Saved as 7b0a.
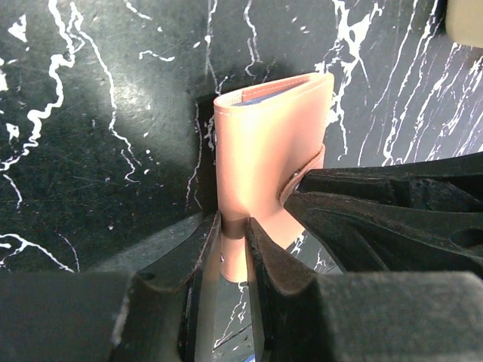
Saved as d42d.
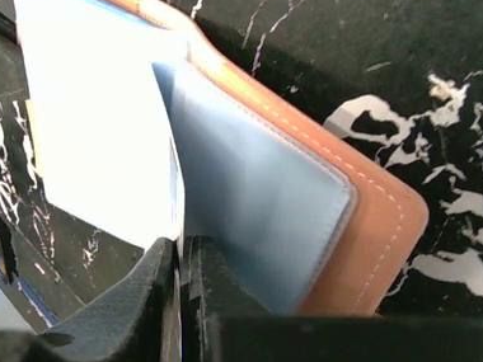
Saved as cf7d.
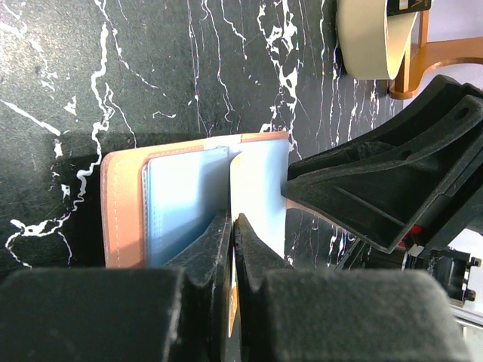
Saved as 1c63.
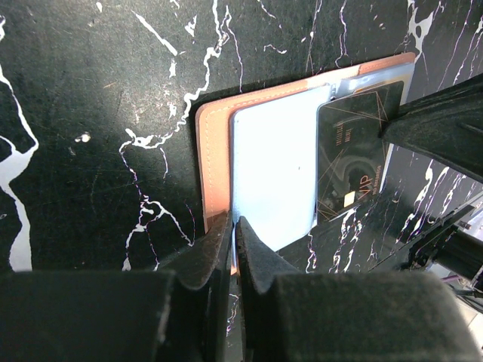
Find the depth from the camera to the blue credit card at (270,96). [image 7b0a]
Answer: About 129 millimetres from the camera.
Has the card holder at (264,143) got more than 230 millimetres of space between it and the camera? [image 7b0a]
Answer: nope
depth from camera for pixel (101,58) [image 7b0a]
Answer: Somewhere near 95 millimetres.
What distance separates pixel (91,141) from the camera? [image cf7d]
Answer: About 108 millimetres.
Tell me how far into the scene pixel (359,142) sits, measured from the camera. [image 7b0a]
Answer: 232 millimetres, roughly.
